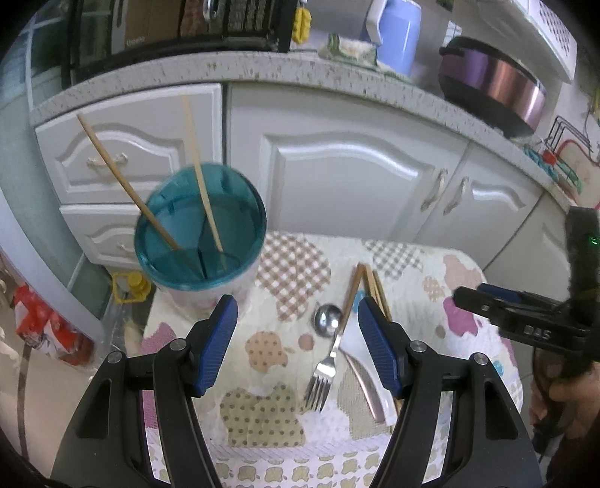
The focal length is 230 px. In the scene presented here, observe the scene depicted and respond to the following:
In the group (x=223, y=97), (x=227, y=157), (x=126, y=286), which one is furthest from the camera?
(x=126, y=286)

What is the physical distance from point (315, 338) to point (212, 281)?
0.499 feet

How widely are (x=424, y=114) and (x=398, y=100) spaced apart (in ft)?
0.171

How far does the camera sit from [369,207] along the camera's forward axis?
449 mm

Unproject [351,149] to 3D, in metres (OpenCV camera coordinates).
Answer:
(0.091, -0.159, 0.355)

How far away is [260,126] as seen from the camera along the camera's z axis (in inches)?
12.46

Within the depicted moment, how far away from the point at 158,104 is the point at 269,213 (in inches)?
11.47

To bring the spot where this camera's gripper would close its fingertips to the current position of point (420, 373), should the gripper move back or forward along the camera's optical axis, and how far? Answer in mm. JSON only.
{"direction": "back", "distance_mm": 71}

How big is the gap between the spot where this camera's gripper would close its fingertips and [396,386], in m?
0.077

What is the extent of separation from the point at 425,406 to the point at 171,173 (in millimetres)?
421

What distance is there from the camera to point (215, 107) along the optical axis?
0.269 meters

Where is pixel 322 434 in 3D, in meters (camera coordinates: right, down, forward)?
(0.026, 0.195, 0.179)

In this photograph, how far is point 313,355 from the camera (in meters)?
0.242

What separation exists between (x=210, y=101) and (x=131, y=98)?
13.5cm

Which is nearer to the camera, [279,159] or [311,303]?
[311,303]

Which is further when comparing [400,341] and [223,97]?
[223,97]

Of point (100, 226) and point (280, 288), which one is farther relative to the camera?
point (100, 226)

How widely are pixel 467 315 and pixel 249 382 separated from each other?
0.356 meters

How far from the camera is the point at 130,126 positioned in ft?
0.855

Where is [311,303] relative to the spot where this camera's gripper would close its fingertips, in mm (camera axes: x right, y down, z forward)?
(19, 40, 158)

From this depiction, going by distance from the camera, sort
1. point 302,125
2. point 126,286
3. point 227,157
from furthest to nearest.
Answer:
1. point 126,286
2. point 227,157
3. point 302,125

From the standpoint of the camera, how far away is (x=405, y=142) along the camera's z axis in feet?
1.107

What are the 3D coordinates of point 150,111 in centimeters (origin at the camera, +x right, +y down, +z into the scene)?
(-21.9, -19.9, 25.0)

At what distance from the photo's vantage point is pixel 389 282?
1.082ft

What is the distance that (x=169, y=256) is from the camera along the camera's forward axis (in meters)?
0.192

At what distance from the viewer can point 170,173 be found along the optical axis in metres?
0.339

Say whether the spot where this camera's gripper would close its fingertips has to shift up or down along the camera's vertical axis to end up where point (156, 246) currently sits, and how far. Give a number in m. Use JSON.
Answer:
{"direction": "up", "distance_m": 0.034}
